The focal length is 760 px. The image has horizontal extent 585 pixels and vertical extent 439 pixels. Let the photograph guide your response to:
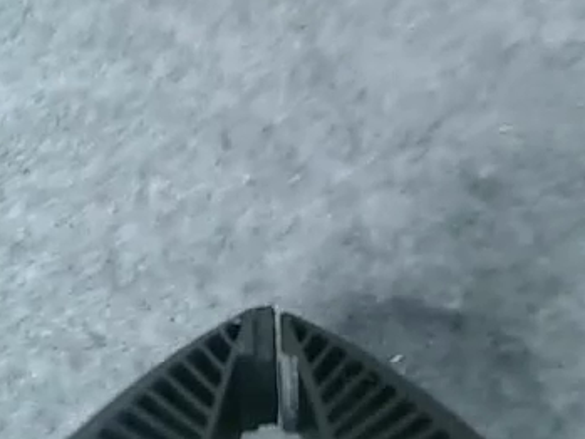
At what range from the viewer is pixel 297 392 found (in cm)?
11.7

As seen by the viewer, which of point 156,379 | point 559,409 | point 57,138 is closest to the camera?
point 156,379

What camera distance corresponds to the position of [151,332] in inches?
7.60

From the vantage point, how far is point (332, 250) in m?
0.198

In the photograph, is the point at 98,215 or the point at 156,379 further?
the point at 98,215

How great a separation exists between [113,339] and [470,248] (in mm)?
94

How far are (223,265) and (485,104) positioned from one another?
0.086m

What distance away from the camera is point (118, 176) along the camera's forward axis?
213 millimetres

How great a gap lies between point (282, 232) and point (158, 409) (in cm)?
10.1

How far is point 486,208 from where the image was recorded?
19.9cm

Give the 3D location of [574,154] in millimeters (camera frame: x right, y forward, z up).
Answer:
(77, 203, 18)

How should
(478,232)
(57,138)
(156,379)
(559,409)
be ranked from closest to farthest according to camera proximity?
1. (156,379)
2. (559,409)
3. (478,232)
4. (57,138)

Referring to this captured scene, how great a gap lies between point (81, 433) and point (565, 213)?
0.463ft

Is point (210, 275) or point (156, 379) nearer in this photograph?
point (156, 379)

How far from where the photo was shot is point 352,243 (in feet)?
0.649

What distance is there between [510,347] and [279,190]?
0.073m

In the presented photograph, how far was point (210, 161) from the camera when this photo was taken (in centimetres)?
21.2

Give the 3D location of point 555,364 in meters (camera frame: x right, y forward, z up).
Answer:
(0.063, 0.180, -0.035)

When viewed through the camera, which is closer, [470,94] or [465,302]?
[465,302]

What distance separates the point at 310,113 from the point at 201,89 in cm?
3.4

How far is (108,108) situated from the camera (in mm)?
224

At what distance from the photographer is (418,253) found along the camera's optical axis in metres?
0.195

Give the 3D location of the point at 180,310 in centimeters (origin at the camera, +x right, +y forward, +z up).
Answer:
(-2.9, 19.5, -2.3)
